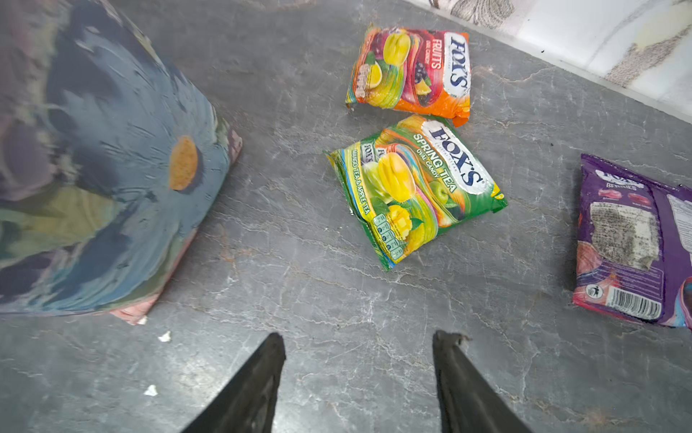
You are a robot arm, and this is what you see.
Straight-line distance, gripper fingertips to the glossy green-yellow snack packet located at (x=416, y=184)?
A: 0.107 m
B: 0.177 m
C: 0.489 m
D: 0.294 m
B
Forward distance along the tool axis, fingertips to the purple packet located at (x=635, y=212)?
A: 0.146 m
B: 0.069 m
A
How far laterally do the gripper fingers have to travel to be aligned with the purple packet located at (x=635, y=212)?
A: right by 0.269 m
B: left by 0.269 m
A
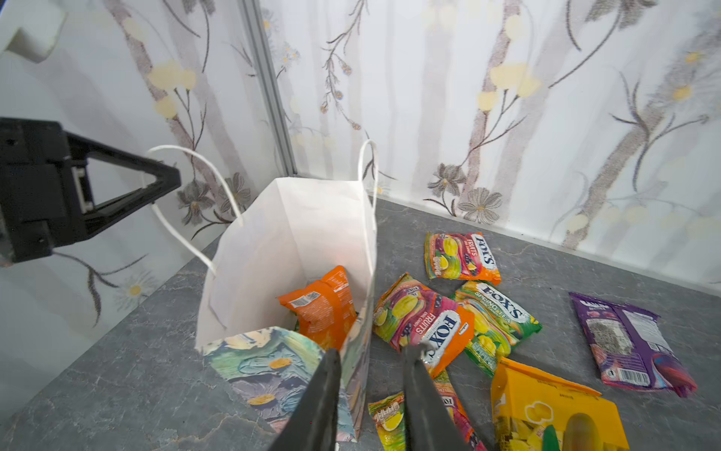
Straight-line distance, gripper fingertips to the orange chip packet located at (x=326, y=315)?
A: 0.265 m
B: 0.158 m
A
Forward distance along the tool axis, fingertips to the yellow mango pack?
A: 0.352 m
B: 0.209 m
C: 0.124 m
C
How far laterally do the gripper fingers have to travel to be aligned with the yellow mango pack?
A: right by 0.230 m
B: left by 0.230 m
A
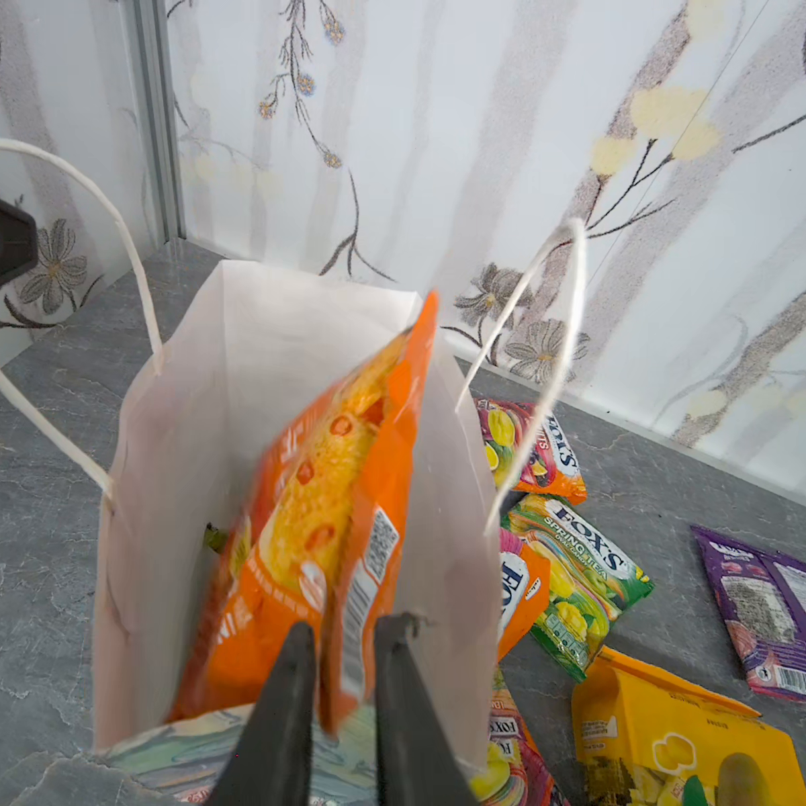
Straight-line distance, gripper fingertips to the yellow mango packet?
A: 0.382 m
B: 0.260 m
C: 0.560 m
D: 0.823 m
A
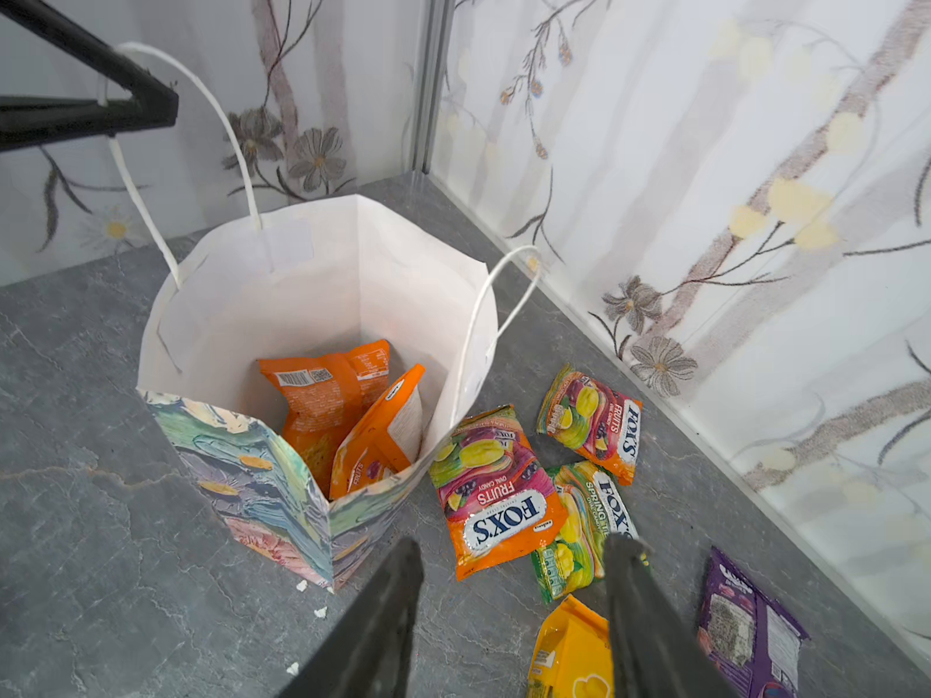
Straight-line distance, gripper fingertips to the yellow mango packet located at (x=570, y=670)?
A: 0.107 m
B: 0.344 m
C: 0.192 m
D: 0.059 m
B
